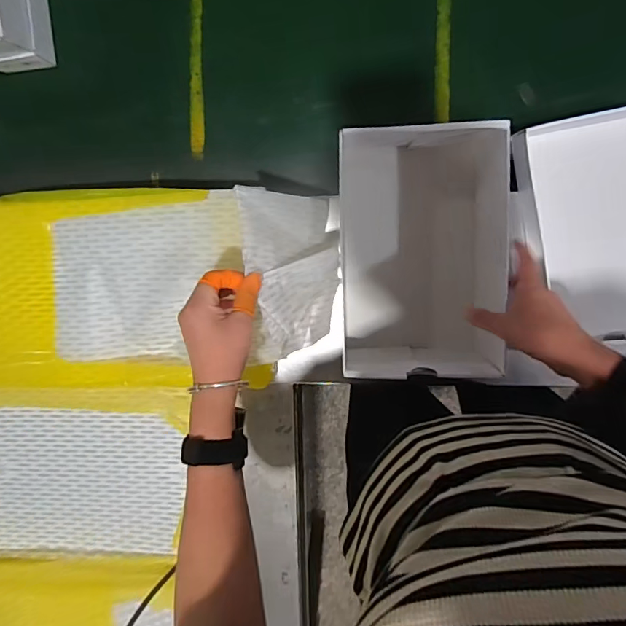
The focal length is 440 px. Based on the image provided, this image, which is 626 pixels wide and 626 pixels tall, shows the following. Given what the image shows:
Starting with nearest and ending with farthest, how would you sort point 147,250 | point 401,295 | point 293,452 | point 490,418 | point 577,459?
1. point 577,459
2. point 490,418
3. point 147,250
4. point 401,295
5. point 293,452

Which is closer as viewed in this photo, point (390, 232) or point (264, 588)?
point (390, 232)

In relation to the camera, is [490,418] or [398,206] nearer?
[490,418]

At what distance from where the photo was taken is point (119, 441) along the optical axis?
2.173 feet

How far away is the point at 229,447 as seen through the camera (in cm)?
42.5

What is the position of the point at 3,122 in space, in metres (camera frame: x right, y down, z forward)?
(-0.472, -0.292, 0.617)

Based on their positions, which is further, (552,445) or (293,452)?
(293,452)

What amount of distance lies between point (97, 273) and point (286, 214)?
0.895ft

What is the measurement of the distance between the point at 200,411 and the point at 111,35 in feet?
1.939

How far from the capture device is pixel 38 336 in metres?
0.609

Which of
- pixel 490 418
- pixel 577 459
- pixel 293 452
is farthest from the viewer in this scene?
pixel 293 452

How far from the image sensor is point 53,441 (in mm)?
677

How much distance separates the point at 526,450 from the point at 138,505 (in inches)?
21.75

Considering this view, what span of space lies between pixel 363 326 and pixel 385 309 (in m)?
0.040

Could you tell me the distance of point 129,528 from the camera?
0.699 meters

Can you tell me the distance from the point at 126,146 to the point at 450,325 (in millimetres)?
576

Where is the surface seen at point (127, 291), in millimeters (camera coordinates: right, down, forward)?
(-252, -32, 582)

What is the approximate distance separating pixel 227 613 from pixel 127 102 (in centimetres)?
68.5

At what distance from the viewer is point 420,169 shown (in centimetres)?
58.0

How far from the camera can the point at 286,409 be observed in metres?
0.692

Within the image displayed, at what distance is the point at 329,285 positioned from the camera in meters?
0.533

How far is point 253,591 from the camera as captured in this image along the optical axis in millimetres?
413

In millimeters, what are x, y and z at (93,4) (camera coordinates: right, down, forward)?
(-329, -464, 593)
